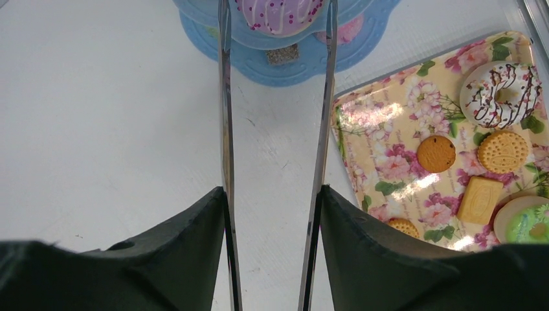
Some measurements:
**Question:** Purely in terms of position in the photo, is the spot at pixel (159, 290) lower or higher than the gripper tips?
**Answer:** Lower.

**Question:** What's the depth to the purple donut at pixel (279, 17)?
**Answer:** 195 mm.

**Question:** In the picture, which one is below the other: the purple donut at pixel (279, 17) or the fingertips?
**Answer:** The fingertips.

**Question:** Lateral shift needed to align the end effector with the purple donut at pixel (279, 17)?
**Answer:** Right: 4 mm.

